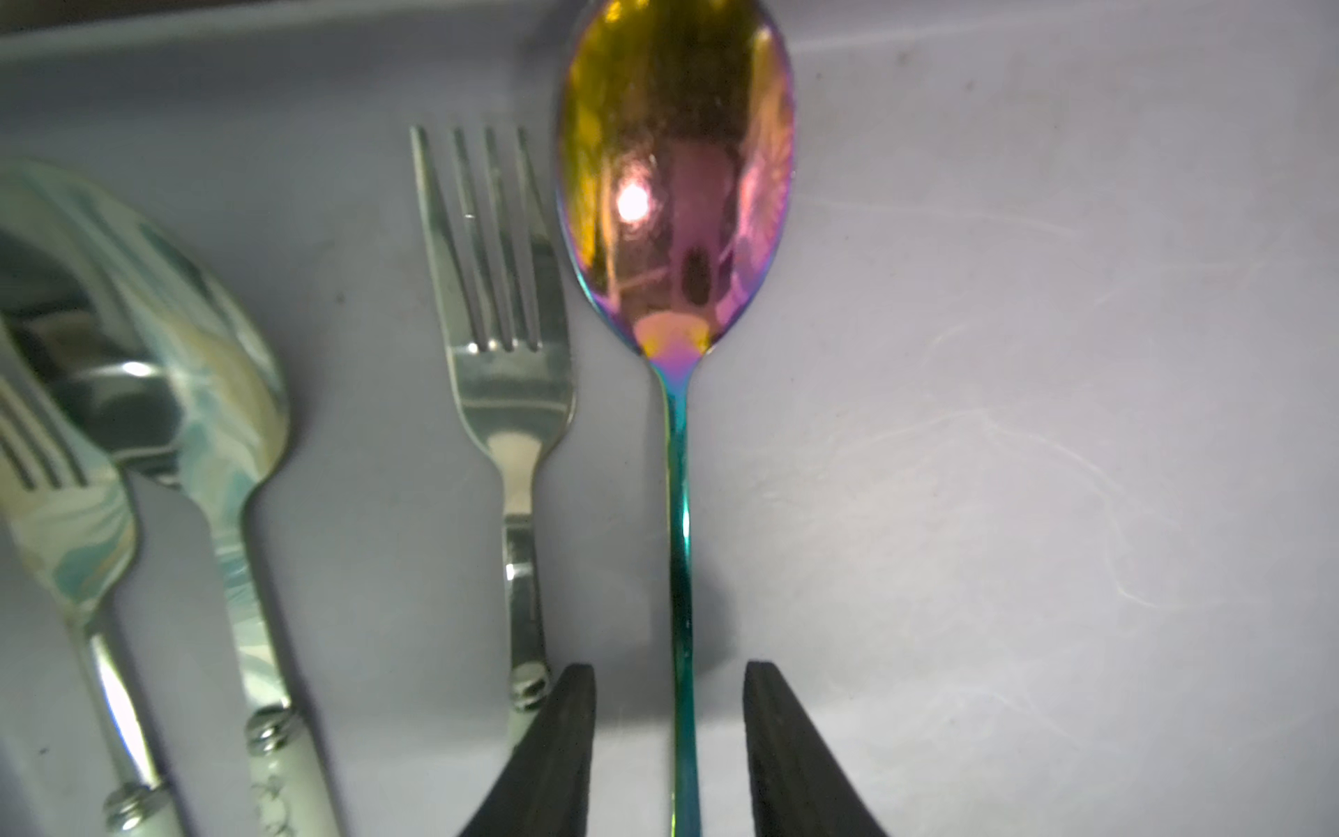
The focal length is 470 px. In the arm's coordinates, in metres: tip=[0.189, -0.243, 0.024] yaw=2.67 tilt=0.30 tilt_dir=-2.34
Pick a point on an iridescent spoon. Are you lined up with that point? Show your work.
Iridescent spoon: pixel (676, 109)
Going straight down, the gripper lands at: (665, 652)
Error right in the image ~ 0.001 m
Error up in the image ~ 0.098 m
Image right, in the arm's axes = (cos(yaw), sin(yaw)) = (cos(2.67), sin(2.67)) = (-0.891, 0.454)
Image up, in the arm's axes = (-sin(yaw), cos(yaw)) = (-0.454, -0.891)
Move = error right * image right + error up * image up = 0.001 * (-0.891, 0.454) + 0.098 * (-0.454, -0.891) = (-0.045, -0.087) m
New position = tip + move = (0.189, -0.243) + (-0.045, -0.087) = (0.144, -0.330) m
Length of the move = sqrt((-0.045)**2 + (-0.087)**2) = 0.098 m
Lined up (within 0.02 m)? 0.098 >= 0.02, so no
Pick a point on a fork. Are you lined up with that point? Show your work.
Fork: pixel (509, 353)
Going straight down, the gripper lands at: (665, 652)
Error right in the image ~ -0.030 m
Error up in the image ~ 0.062 m
Image right, in the arm's axes = (cos(yaw), sin(yaw)) = (cos(2.67), sin(2.67)) = (-0.891, 0.454)
Image up, in the arm's axes = (-sin(yaw), cos(yaw)) = (-0.454, -0.891)
Move = error right * image right + error up * image up = -0.030 * (-0.891, 0.454) + 0.062 * (-0.454, -0.891) = (-0.001, -0.069) m
New position = tip + move = (0.189, -0.243) + (-0.001, -0.069) = (0.188, -0.312) m
Length of the move = sqrt((-0.001)**2 + (-0.069)**2) = 0.069 m
Lined up (within 0.02 m)? 0.069 >= 0.02, so no
